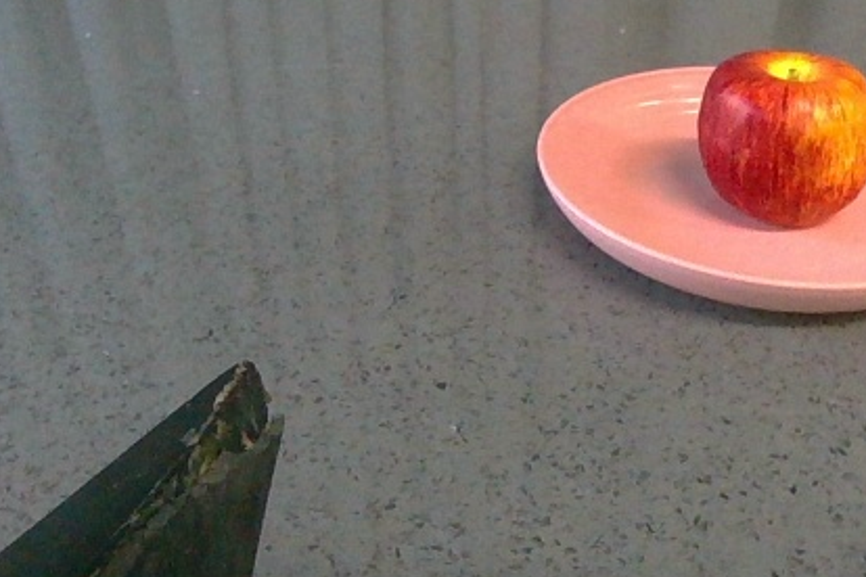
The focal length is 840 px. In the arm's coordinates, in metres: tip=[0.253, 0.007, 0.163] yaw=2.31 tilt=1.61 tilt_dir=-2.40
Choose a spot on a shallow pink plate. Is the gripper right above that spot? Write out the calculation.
Shallow pink plate: pixel (618, 153)
Where the gripper would land: below the picture
Offset right in the picture ≈ 0.036 m
Offset up in the picture ≈ 0.280 m
Picture right, in the arm's axes = (cos(yaw), sin(yaw)) = (cos(2.31), sin(2.31)) = (-0.674, 0.739)
Picture up, in the arm's axes = (-sin(yaw), cos(yaw)) = (-0.739, -0.674)
Move = offset right · picture right + offset up · picture up = 0.036 · (-0.674, 0.739) + 0.280 · (-0.739, -0.674) = (-0.231, -0.162) m
New position = tip + move = (0.253, 0.007) + (-0.231, -0.162) = (0.022, -0.155) m
Distance to move = √((-0.231)² + (-0.162)²) = 0.282 m
Lined up (within 0.02 m)? 0.282 ≥ 0.02, so no
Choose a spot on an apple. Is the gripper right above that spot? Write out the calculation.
Apple: pixel (789, 128)
Where the gripper would land: below the picture
Offset right in the picture ≈ 0.090 m
Offset up in the picture ≈ 0.207 m
Picture right, in the arm's axes = (cos(yaw), sin(yaw)) = (cos(2.31), sin(2.31)) = (-0.674, 0.739)
Picture up, in the arm's axes = (-sin(yaw), cos(yaw)) = (-0.739, -0.674)
Move = offset right · picture right + offset up · picture up = 0.090 · (-0.674, 0.739) + 0.207 · (-0.739, -0.674) = (-0.214, -0.073) m
New position = tip + move = (0.253, 0.007) + (-0.214, -0.073) = (0.039, -0.066) m
Distance to move = √((-0.214)² + (-0.073)²) = 0.226 m
Lined up (within 0.02 m)? 0.226 ≥ 0.02, so no
